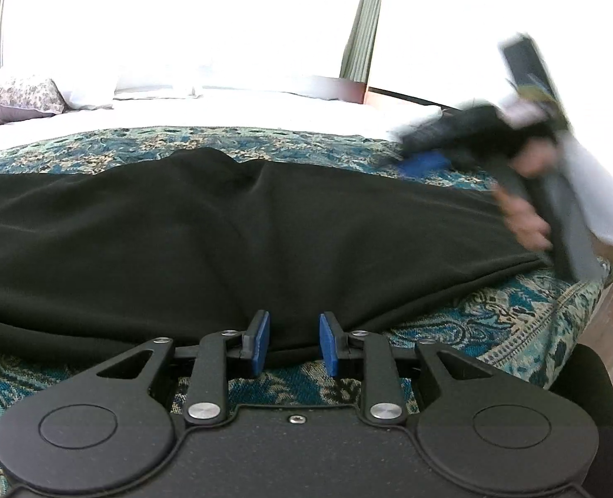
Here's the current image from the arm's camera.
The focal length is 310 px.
Not the pixel distance, the real one: how far is the teal patterned bedspread at (485,317) from the point at (86,275)?
It comes to 274 mm.

For this image, determine the depth of the teal patterned bedspread at (485,317).
Somewhere near 200 mm.

distance from the point at (213,360) to the point at (381,241)?
I get 207 mm.

farther from camera: the point at (213,360) than the point at (86,275)? Reply YES or NO.
NO

